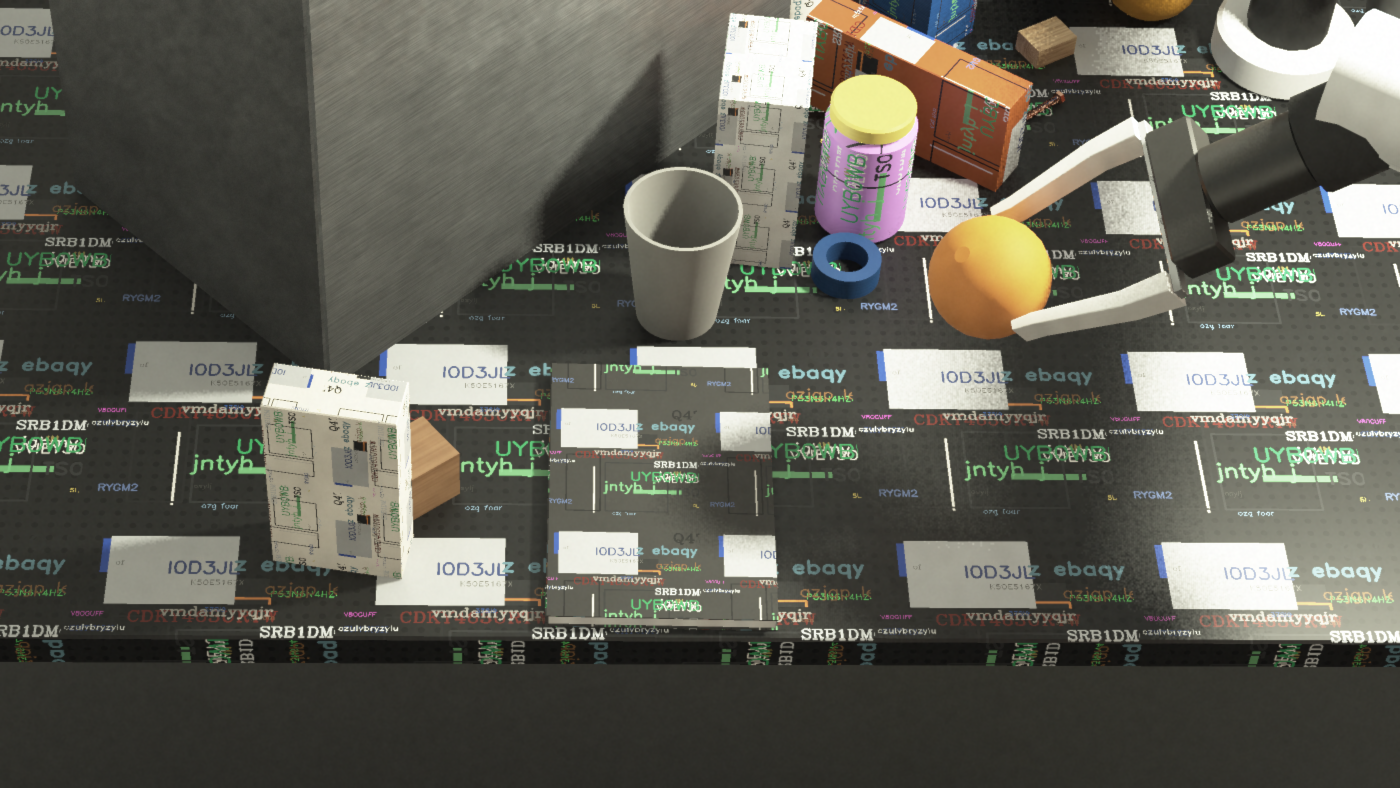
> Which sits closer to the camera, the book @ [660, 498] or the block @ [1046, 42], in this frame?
From the camera's viewpoint, the closer of the book @ [660, 498] and the block @ [1046, 42] is the book.
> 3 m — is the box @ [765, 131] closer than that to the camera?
yes
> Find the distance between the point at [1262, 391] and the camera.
The point at [1262, 391] sits 2.19 m from the camera.
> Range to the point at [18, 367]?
From the lens, the point at [18, 367] is about 2.14 m away.
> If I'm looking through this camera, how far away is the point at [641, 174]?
The point at [641, 174] lies at roughly 2.31 m from the camera.
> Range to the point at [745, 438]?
In camera coordinates, the point at [745, 438] has a depth of 2.12 m.
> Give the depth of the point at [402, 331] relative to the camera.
The distance from the camera to the point at [402, 331] is 2.17 m.
